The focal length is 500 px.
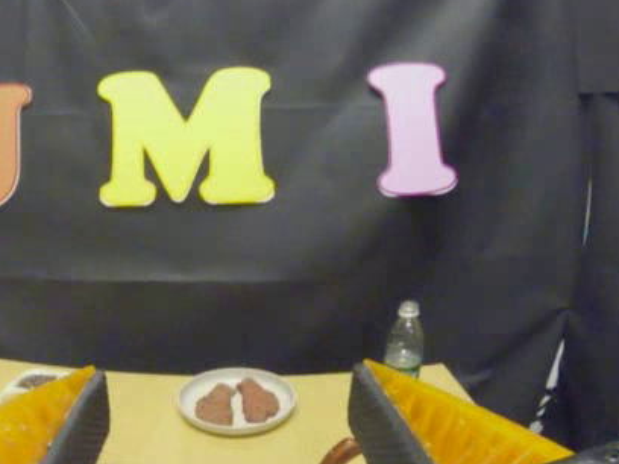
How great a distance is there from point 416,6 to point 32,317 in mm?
1187

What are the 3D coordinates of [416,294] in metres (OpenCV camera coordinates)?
(0.237, 0.158, 1.051)

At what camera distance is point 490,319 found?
1083 mm

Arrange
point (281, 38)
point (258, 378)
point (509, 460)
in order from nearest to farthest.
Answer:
point (509, 460) < point (258, 378) < point (281, 38)

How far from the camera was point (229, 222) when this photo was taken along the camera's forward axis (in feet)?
3.25

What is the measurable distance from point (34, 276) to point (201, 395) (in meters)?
0.46

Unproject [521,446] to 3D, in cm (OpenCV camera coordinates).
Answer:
(5.2, 5.7, 9.7)

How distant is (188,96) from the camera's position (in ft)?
3.16

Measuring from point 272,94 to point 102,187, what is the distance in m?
0.42

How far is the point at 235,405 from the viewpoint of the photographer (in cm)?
78.9

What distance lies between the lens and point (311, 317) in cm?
102.6

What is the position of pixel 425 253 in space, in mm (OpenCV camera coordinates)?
(254, 57, 1045)

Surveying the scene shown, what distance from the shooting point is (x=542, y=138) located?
105.9 centimetres

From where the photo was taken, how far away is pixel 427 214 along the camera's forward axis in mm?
1041

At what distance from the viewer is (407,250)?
1038mm

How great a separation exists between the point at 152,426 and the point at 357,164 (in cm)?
69.6

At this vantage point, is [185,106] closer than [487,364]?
Yes

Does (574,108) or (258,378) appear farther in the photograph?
(574,108)

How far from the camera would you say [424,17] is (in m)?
1.02

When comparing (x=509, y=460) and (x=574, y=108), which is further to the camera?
(x=574, y=108)

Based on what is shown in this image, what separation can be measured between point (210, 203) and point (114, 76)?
0.37 m

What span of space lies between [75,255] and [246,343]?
0.42 metres

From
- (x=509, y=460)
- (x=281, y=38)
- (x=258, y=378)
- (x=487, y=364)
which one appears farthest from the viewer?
(x=487, y=364)
